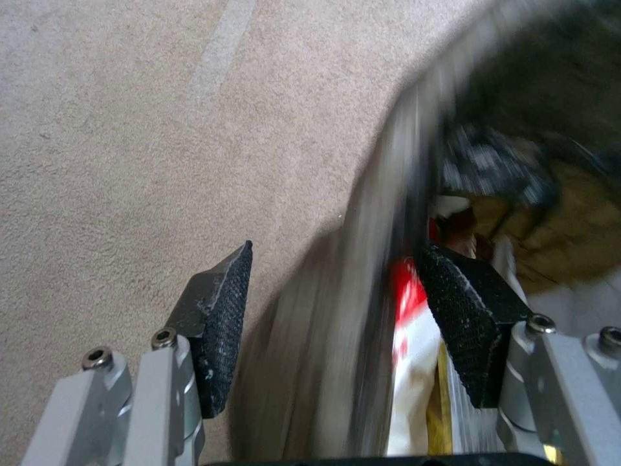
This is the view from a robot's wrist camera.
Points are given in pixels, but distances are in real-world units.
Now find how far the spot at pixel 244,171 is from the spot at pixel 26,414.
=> 0.303m
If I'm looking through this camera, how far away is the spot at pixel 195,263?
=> 0.385m
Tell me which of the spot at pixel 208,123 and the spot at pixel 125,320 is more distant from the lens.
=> The spot at pixel 208,123
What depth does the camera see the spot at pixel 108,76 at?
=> 0.444m
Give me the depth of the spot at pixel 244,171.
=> 0.443m
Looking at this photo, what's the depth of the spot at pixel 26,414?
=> 0.301m
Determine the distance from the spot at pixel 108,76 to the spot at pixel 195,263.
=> 0.251m
